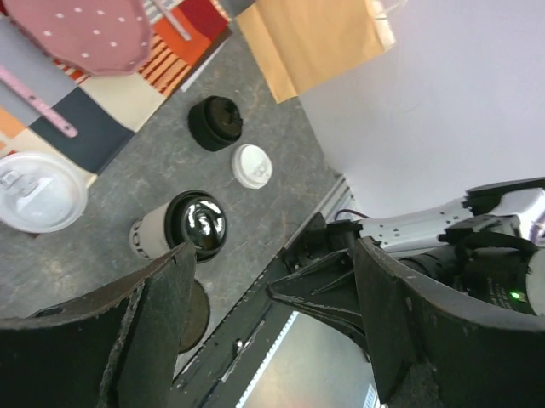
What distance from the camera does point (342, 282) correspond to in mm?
293

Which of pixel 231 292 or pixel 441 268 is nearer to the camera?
pixel 441 268

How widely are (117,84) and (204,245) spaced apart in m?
0.280

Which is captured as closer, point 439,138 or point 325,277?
point 325,277

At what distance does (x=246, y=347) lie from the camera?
1.864ft

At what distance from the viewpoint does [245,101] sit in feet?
2.319

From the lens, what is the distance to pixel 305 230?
0.765 metres

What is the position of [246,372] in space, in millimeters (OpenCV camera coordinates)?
(-52, 280, 554)

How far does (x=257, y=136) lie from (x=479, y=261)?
0.518 meters

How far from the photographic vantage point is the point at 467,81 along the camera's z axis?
0.725 meters

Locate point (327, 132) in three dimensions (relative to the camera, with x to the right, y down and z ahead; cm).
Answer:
(14.0, -20.5, 93.5)

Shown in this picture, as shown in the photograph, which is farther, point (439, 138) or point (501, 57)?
point (439, 138)

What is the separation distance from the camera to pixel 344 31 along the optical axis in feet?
2.152

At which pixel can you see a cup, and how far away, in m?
[151, 237], 0.403 m

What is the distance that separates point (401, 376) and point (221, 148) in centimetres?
55.0

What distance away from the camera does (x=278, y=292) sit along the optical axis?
0.286 m

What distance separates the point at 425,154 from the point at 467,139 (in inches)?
3.98

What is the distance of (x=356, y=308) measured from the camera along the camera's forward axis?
10.84 inches
